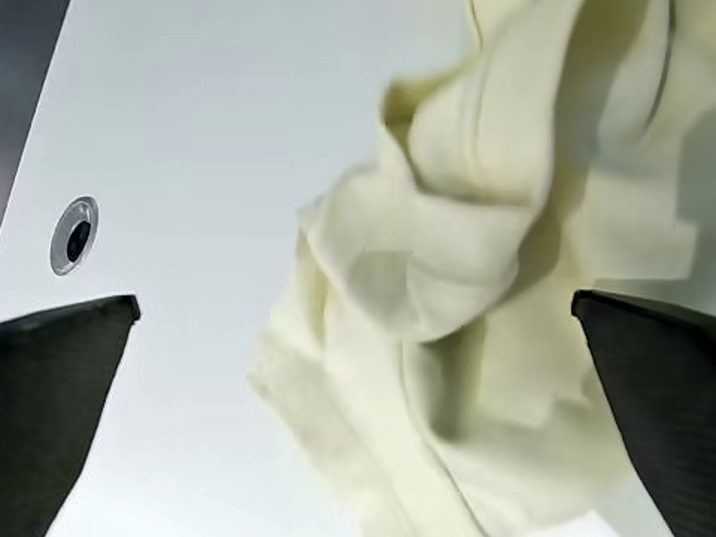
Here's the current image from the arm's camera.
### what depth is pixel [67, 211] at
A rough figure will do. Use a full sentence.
The distance from the camera to pixel [67, 211] is 40 centimetres.

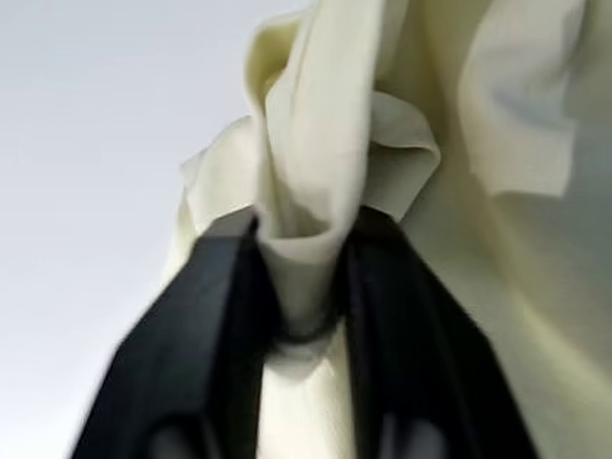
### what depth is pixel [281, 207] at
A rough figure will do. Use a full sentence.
The distance from the camera to pixel [281, 207] is 8 centimetres.

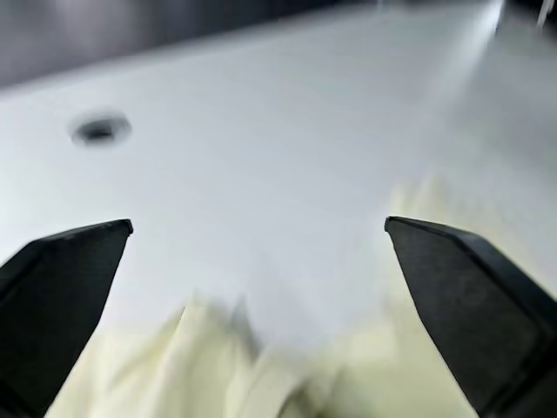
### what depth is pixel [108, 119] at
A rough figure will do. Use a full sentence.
The distance from the camera to pixel [108, 119] is 35 centimetres.

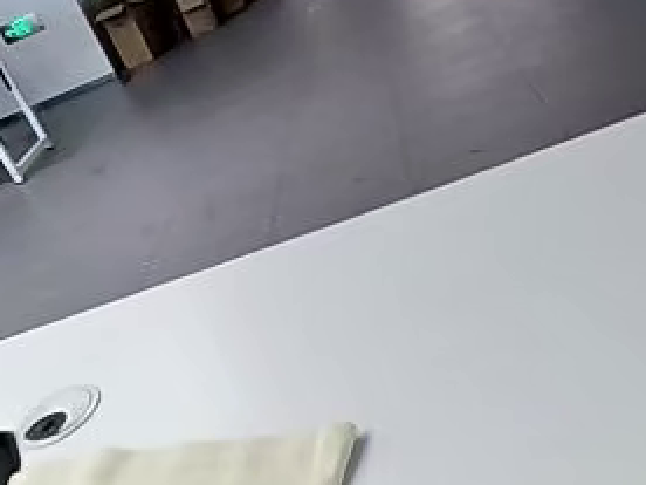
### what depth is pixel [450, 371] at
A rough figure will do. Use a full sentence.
The distance from the camera to pixel [450, 371] is 34 centimetres.

